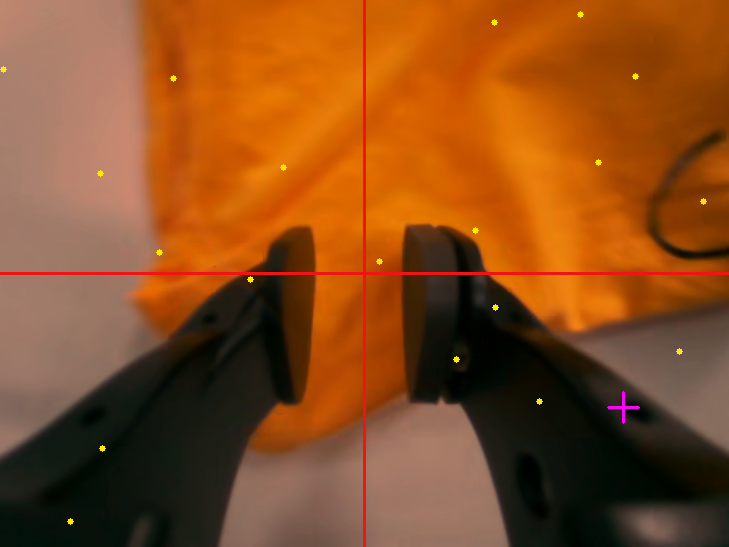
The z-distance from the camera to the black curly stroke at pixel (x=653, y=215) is 16.1 cm.
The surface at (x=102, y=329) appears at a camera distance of 18.5 cm.
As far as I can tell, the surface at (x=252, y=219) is 15.5 cm from the camera.
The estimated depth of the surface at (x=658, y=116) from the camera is 16.0 cm.
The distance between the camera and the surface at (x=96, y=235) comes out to 18.2 cm.
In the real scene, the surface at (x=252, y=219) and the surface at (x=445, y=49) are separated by 10.0 cm, point to point.
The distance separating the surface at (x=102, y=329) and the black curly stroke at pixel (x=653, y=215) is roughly 23.8 cm.
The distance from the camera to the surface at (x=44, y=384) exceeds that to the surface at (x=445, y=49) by 3.0 cm.
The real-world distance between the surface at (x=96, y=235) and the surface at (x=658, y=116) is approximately 23.8 cm.
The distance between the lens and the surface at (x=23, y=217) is 18.6 cm.
